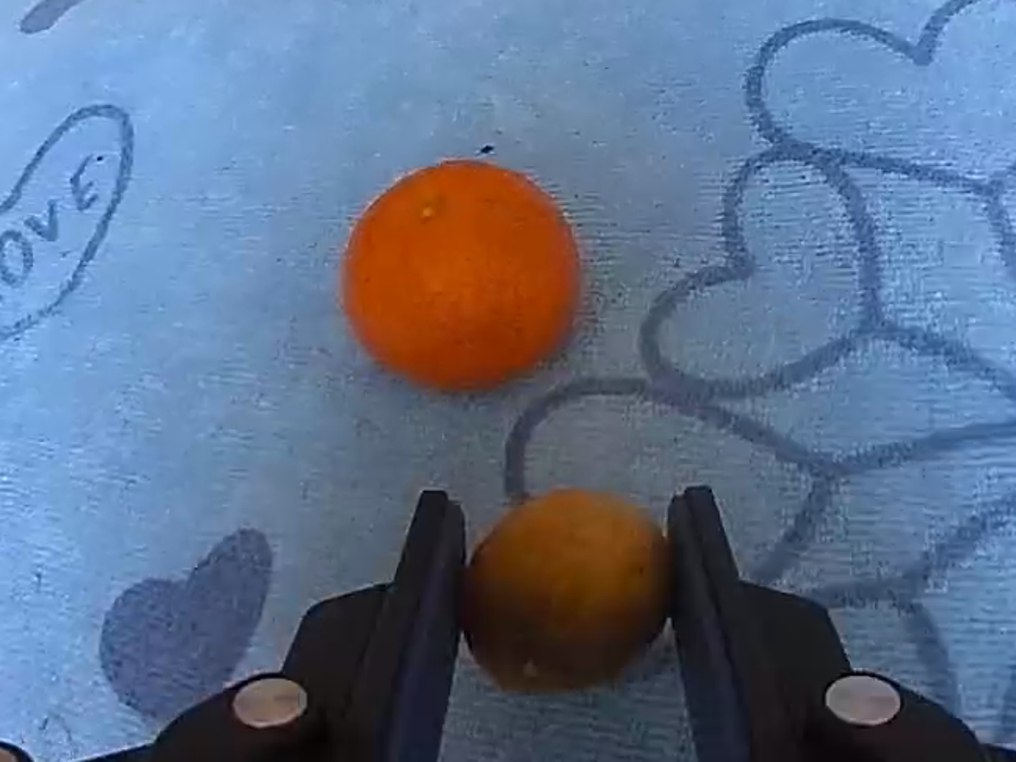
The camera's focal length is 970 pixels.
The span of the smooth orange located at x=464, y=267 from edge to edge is 4.0cm.
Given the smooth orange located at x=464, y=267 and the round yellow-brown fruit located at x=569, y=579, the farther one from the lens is the smooth orange.
